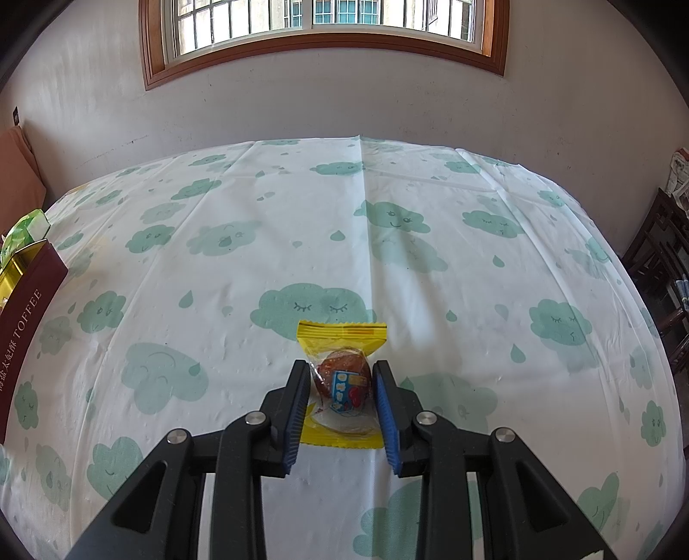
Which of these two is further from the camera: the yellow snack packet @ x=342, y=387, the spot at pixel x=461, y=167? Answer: the spot at pixel x=461, y=167
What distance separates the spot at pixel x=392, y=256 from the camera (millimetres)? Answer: 187 mm
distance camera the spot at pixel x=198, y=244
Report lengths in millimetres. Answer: 200 mm
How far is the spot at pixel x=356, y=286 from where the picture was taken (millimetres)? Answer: 168 mm
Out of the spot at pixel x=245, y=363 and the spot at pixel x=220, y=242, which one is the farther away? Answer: the spot at pixel x=220, y=242
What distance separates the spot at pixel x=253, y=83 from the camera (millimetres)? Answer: 750 mm
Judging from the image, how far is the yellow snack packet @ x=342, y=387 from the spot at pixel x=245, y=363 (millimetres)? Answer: 60 mm
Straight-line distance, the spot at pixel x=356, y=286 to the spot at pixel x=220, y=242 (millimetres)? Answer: 120 mm
